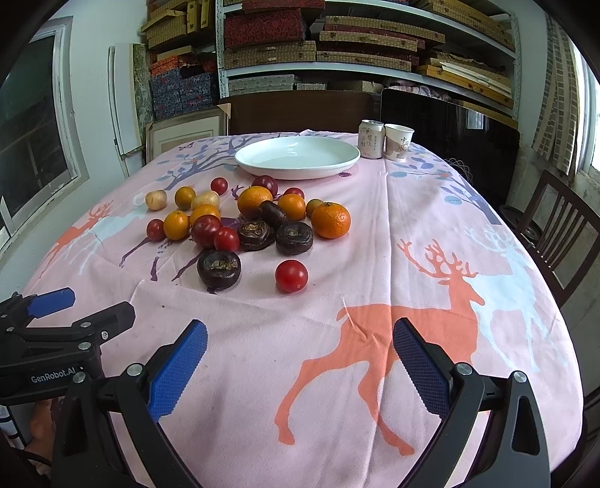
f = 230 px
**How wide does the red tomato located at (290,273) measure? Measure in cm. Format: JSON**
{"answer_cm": 2.9}

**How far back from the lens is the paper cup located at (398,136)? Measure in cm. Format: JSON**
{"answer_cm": 44.0}

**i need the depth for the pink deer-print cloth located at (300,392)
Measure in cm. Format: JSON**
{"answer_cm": 13.8}

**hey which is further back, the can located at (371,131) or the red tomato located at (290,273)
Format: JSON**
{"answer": "can"}

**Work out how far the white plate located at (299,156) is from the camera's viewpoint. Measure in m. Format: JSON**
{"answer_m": 0.485}

